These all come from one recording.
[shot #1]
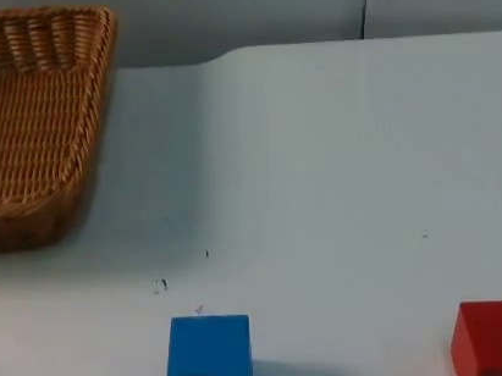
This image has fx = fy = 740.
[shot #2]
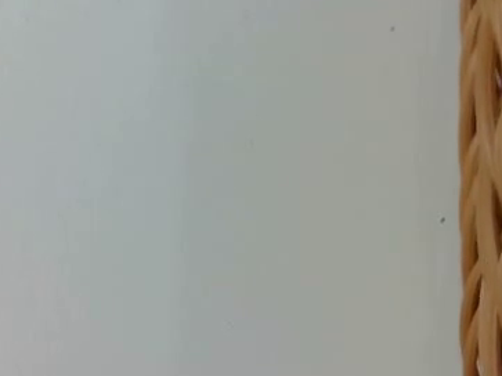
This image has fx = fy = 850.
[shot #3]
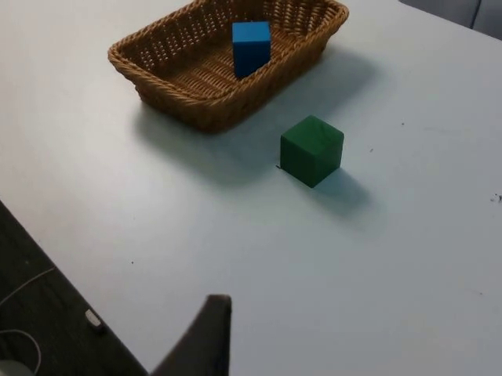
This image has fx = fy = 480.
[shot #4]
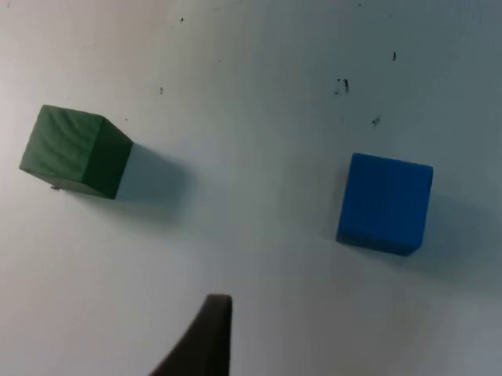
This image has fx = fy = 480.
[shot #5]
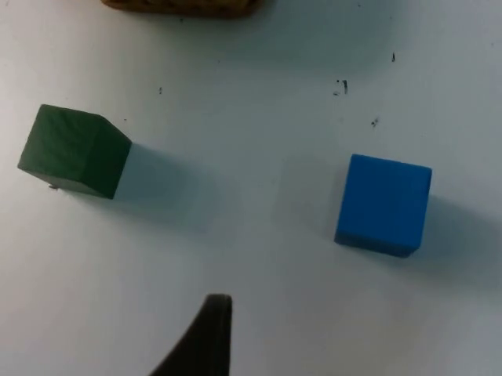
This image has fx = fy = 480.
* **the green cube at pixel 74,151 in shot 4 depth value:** 328 millimeters.
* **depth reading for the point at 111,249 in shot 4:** 361 millimeters.
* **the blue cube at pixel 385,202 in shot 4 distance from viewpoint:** 287 millimeters.
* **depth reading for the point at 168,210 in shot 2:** 184 millimeters.
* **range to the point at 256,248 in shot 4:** 344 millimeters.
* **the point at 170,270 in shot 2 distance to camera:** 182 millimeters.
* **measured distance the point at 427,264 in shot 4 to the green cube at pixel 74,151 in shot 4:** 251 millimeters.
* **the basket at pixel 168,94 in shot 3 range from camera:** 548 millimeters.
